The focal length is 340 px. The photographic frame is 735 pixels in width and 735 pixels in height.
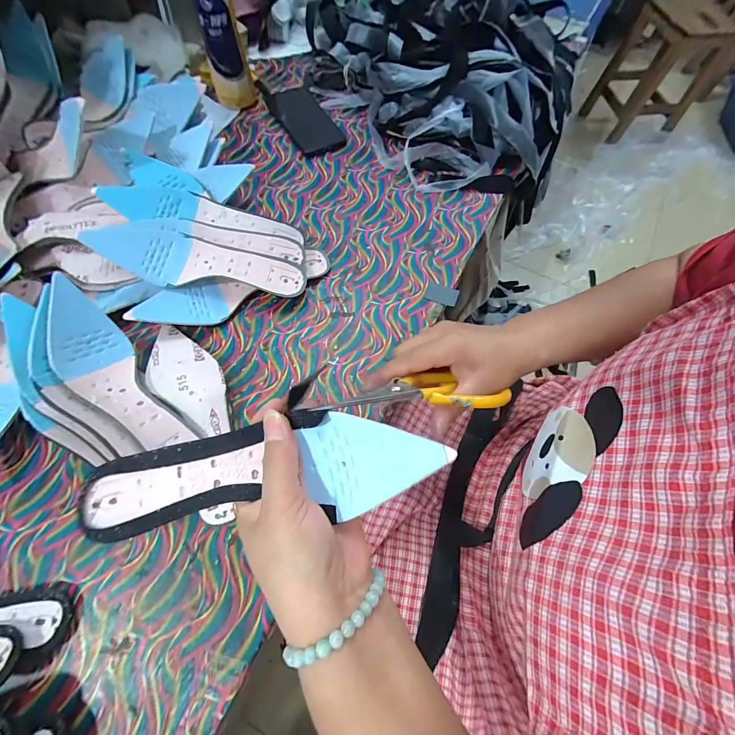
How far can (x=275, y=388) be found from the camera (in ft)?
1.274

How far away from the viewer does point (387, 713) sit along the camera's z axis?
171 mm

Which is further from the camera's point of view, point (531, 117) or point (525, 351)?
point (531, 117)

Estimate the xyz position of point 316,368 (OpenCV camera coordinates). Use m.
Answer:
(-0.059, 0.001, 0.400)

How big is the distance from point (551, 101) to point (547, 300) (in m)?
0.876

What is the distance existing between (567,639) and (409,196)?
1.758ft

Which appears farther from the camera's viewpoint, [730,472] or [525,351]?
[525,351]

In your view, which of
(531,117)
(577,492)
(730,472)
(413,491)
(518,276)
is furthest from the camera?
(518,276)

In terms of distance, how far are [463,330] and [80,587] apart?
0.404 meters

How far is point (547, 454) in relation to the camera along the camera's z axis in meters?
0.247

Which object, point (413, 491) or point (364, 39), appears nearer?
point (413, 491)

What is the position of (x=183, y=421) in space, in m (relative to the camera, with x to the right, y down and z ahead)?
(-0.181, 0.053, 0.338)

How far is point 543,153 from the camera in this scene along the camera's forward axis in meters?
0.578

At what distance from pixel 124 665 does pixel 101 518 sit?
0.166m

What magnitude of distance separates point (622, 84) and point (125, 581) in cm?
251.7

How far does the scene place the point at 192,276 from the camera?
0.411 m

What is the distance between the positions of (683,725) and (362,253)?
46.9 cm

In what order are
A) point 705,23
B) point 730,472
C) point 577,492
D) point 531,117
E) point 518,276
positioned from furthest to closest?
1. point 705,23
2. point 518,276
3. point 531,117
4. point 577,492
5. point 730,472

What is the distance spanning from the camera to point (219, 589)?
0.308 meters

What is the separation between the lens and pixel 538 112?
0.538 metres

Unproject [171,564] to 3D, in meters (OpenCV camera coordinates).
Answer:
(-0.178, 0.180, 0.314)

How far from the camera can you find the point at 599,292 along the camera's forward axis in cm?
35.2

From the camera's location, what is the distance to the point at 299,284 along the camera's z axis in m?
0.425
